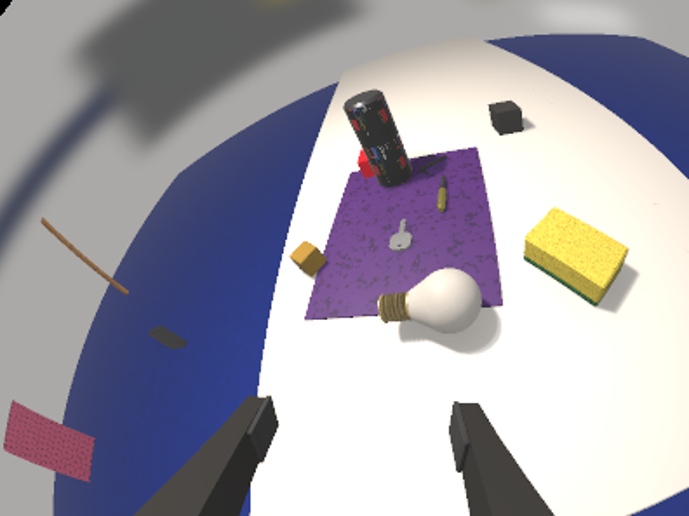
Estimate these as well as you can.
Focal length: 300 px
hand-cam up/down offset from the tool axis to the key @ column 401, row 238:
1.7cm up
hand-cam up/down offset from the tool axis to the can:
14.1cm up
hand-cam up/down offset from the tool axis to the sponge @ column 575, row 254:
2.9cm up
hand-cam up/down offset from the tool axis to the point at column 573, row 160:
13.4cm up
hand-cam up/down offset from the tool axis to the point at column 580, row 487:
11.2cm down
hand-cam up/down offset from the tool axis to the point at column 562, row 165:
12.3cm up
